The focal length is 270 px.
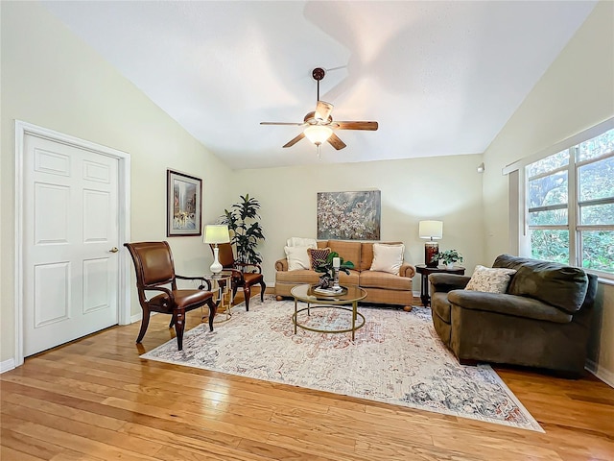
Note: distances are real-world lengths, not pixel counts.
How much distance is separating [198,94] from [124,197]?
157 cm

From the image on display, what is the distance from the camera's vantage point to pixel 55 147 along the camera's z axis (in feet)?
8.70

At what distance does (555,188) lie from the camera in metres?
2.87

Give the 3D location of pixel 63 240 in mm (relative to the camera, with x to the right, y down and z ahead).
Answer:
(-2434, 101, 2723)

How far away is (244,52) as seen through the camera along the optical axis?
276cm

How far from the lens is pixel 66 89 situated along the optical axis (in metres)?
2.68

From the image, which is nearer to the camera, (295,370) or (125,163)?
(295,370)

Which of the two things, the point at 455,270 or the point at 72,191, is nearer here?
the point at 72,191

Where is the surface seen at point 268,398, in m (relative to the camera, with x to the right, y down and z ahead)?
(-0.27, 1.15, 1.88)

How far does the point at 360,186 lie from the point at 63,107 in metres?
4.13

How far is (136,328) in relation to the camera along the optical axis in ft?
10.4

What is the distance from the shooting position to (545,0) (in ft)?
7.04

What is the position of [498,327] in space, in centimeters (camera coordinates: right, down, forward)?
(156, 79, 222)

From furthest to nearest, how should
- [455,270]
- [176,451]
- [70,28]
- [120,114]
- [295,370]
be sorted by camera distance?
[455,270]
[120,114]
[70,28]
[295,370]
[176,451]

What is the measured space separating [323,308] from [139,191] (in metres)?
2.92

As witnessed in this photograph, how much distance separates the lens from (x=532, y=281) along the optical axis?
90.4 inches

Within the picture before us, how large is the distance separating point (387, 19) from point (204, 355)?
3.38 m

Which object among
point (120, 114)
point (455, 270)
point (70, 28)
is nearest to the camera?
point (70, 28)

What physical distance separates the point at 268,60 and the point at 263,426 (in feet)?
10.4

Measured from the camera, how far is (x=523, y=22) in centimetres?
232

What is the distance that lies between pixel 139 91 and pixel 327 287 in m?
3.37

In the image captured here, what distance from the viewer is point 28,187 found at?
7.98 ft

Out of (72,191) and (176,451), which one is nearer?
(176,451)
